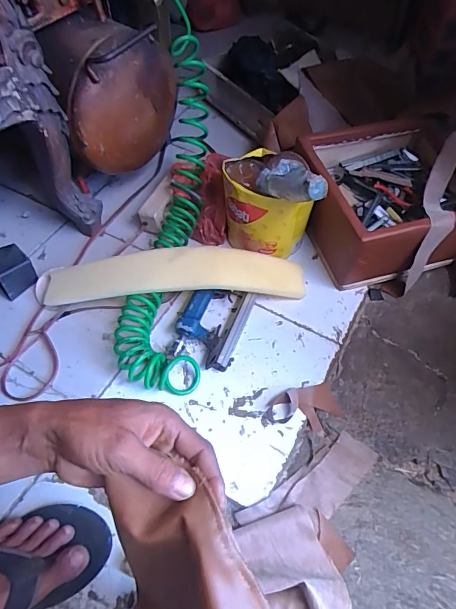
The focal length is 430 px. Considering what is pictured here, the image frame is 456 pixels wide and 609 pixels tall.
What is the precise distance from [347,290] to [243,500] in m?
0.40

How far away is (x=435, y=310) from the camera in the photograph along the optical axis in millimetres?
763

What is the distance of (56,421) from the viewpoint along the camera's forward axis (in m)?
0.33

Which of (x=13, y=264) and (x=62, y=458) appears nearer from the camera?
(x=62, y=458)

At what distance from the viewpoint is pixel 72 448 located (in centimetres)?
31.3

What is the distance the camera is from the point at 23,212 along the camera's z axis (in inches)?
33.86

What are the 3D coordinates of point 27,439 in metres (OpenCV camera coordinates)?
(-0.153, 0.103, 0.332)

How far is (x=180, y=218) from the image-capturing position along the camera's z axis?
0.80 m

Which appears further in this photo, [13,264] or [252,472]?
[13,264]

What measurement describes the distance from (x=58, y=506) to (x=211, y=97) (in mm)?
895

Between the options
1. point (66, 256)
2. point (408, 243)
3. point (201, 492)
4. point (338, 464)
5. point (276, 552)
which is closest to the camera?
point (201, 492)

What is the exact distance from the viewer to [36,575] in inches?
19.89

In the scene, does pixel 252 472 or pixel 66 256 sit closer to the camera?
pixel 252 472

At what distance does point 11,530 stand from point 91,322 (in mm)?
318

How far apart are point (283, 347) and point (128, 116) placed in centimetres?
46.5

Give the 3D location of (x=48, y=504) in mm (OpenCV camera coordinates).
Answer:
(-239, 267, 581)

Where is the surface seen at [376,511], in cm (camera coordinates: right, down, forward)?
(20.4, 28.2, 58.8)

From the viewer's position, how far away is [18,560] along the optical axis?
512 mm

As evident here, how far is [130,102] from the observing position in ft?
2.30

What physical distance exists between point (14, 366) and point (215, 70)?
0.76m

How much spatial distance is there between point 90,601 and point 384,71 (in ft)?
3.65

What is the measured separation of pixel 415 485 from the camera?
608 mm

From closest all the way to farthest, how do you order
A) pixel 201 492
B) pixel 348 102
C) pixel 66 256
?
pixel 201 492 < pixel 66 256 < pixel 348 102
